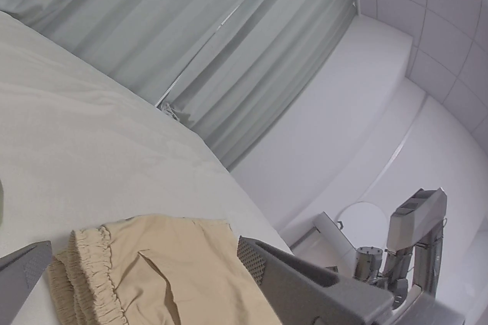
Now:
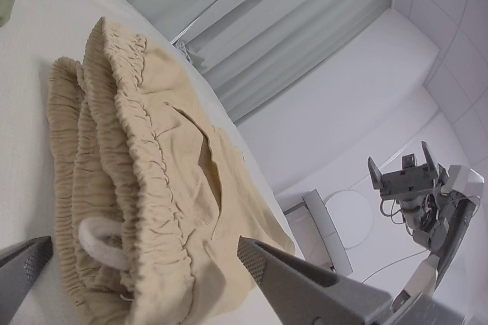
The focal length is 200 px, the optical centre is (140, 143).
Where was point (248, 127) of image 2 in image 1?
[244, 167]
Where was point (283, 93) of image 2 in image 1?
[273, 126]
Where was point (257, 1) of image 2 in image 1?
[230, 50]
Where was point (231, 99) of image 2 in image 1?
[223, 145]
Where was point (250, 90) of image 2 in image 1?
[240, 132]
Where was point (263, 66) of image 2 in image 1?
[248, 107]
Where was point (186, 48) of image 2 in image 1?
[171, 108]
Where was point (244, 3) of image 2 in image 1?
[218, 55]
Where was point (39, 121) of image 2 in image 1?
[48, 305]
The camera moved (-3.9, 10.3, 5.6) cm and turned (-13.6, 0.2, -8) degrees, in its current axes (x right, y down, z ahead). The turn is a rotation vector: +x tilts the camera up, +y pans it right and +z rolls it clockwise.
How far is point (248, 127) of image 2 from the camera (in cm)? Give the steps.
Same point in image 1: (244, 167)
Lens distortion: too large to triangulate
Depth ~ 203.5 cm
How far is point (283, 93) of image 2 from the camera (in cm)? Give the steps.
Same point in image 1: (273, 126)
Lens distortion: too large to triangulate
Depth ~ 182.3 cm
